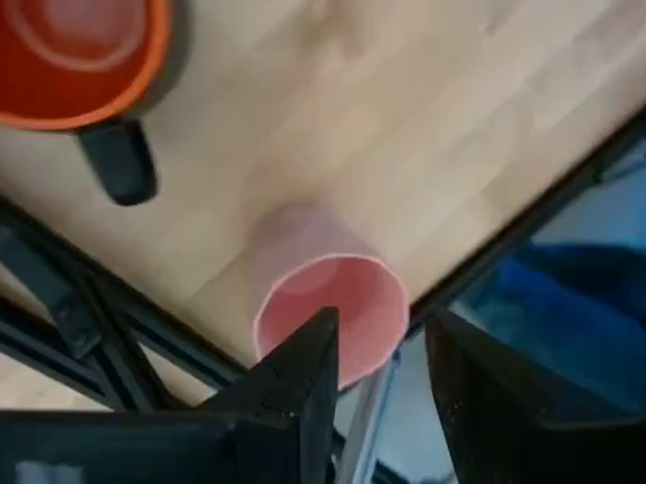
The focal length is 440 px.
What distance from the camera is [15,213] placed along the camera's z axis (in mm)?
260

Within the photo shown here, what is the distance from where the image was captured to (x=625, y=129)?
0.364m

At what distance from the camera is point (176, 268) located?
30.3 centimetres

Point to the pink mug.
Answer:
(330,303)

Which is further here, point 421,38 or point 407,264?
point 407,264

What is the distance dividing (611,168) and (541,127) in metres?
0.087

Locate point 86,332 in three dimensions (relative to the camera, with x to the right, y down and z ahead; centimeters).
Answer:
(-12.7, 4.9, 23.8)

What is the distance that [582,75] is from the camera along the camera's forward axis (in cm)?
33.0

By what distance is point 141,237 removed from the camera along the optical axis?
0.288 m

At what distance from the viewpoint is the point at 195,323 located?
326mm

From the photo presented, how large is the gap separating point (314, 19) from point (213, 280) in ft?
0.606

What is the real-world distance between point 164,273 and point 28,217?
3.35 inches

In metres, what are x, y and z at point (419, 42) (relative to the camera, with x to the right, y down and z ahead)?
(0.063, -0.132, 0.284)

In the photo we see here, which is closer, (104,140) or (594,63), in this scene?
(104,140)

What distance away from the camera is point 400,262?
1.168 feet

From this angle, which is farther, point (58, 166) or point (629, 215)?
point (629, 215)

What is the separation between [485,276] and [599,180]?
13.0 centimetres

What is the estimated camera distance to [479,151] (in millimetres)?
332
